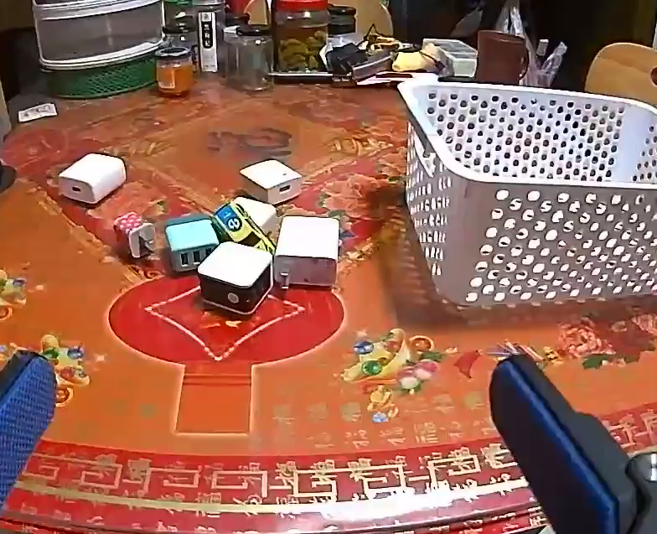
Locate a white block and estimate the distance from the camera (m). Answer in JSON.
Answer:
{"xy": [307, 251], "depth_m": 0.409}

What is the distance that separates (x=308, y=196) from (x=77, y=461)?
36.0 cm

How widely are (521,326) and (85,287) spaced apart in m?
0.363

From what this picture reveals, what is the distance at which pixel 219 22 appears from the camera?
0.834 metres

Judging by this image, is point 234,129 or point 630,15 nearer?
point 234,129

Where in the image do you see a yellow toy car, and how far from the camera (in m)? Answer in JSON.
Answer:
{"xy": [240, 222], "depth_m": 0.423}

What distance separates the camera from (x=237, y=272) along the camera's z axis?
1.252 feet

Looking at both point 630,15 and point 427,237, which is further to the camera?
point 630,15

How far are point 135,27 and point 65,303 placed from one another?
2.000ft

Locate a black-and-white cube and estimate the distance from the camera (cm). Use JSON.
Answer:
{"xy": [234, 277], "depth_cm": 37.8}

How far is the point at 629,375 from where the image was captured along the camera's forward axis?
13.82 inches

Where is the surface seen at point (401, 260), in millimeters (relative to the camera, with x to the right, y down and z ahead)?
(66, -6, 463)

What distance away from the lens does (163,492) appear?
27.0cm

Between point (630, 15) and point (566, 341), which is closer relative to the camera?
point (566, 341)

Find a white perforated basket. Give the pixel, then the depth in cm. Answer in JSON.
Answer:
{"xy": [565, 198], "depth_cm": 32.9}

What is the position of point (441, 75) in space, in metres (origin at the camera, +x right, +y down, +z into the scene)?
(0.213, -0.346, 0.885)

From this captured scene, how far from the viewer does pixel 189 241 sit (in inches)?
16.43

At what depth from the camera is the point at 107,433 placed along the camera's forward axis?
297 millimetres

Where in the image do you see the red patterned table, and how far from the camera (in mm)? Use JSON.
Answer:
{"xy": [204, 407], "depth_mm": 322}

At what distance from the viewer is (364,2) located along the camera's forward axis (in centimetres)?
123.4

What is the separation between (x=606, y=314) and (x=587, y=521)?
1.282ft

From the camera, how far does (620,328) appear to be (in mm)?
393
